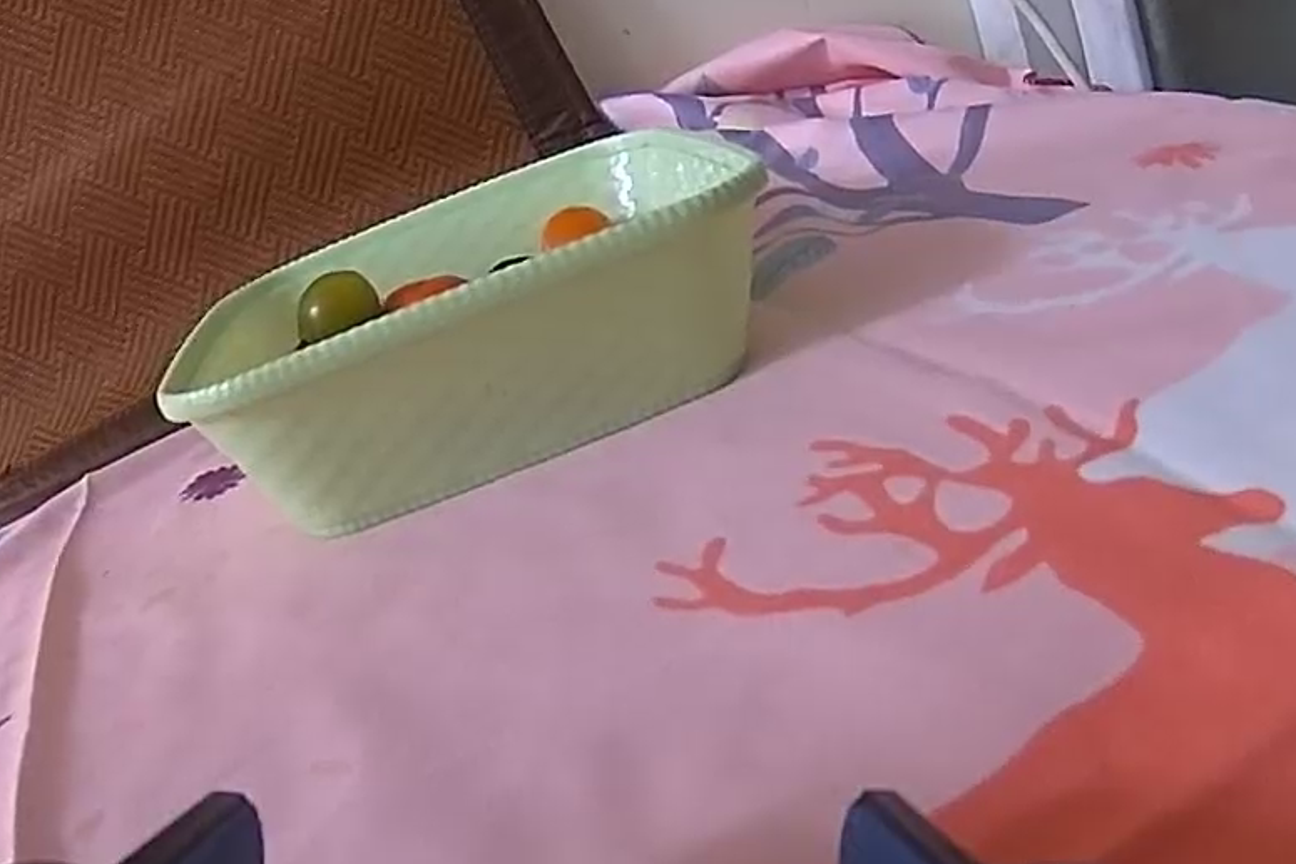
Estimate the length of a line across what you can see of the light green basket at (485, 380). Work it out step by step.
True size ≈ 14.6 cm
Edges: (212, 439), (752, 227)
Size in the image = √((752 − 212)² + (439 − 227)²) = 580 px
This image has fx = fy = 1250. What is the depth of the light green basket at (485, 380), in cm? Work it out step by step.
Depth = focal length × true size ÷ size in the image = 1250 × 14.6 ÷ 580 = 31.5 cm
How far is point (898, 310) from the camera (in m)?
0.331
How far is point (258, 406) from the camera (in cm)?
30.0
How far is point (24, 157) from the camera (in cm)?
53.9
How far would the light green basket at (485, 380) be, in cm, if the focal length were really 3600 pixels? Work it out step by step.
Depth = focal length × true size ÷ size in the image = 3600 × 14.6 ÷ 580 = 90.6 cm
